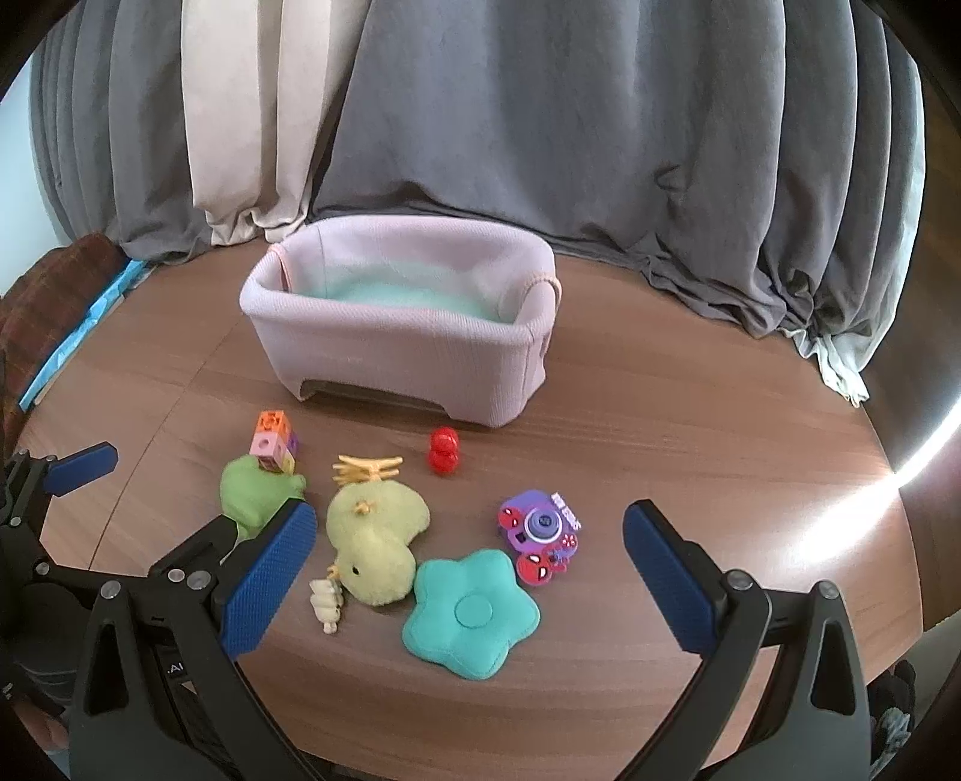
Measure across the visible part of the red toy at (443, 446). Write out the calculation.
Physical size ≈ 3.6 cm
Endpoints: (443, 426), (443, 475)
Apparent size = 475 − 426 = 49 px
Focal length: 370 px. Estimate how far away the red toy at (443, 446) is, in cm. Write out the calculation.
Depth = focal length × physical size ÷ apparent size = 370 × 3.6 ÷ 49 = 27.2 cm
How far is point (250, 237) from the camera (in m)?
0.536
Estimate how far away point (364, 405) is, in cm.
30.7
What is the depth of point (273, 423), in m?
0.241
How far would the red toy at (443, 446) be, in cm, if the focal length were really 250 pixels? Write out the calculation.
Depth = focal length × physical size ÷ apparent size = 250 × 3.6 ÷ 49 = 18.4 cm
